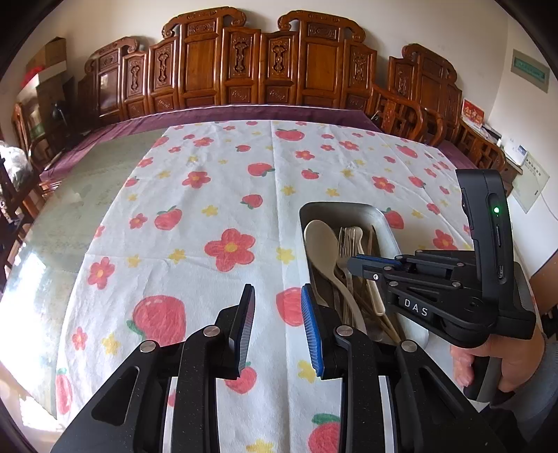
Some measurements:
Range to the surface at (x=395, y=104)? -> Estimated at 79.2 centimetres.
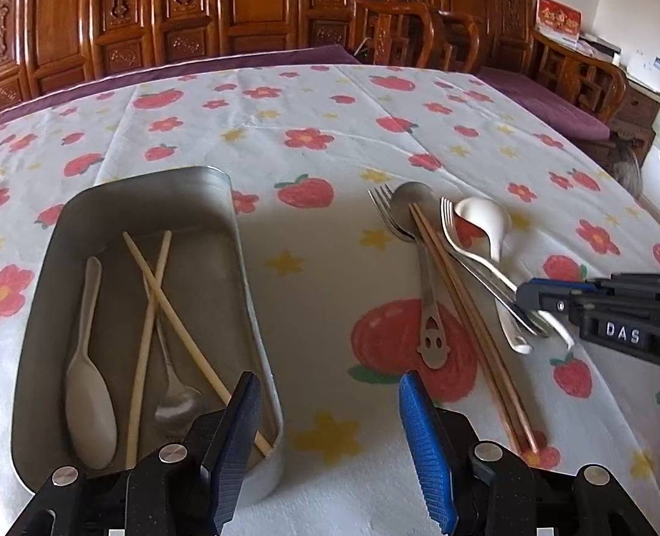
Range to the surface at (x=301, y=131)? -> Estimated at 41.2 centimetres.
